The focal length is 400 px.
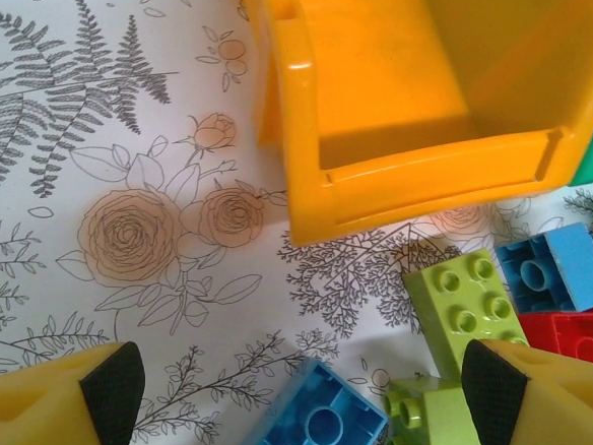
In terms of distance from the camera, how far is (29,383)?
0.07 meters

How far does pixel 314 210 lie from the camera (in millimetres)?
135

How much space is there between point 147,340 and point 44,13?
0.15 metres

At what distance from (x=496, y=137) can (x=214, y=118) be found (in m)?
0.12

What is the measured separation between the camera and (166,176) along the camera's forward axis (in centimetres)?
16.8

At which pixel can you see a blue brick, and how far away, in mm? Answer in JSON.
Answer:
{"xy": [317, 423], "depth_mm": 137}

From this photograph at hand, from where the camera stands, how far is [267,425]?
0.436ft

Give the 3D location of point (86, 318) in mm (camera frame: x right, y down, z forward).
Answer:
(-80, 36, 150)

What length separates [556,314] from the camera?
154mm

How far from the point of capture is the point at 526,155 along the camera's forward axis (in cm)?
15.1

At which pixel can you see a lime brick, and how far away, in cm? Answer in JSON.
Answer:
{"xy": [429, 418], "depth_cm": 13.0}

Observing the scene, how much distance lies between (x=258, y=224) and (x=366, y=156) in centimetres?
5.9

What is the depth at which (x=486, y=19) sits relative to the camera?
0.17 m

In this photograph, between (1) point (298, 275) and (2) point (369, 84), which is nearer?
(1) point (298, 275)

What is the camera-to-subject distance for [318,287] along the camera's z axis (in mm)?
167

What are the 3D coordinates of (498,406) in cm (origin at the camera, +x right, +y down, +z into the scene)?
(4.0, 3.7, 7.9)

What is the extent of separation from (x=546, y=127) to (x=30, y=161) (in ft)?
0.69

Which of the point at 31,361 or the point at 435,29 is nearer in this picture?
the point at 31,361

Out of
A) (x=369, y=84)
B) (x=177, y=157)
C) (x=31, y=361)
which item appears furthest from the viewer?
(x=369, y=84)
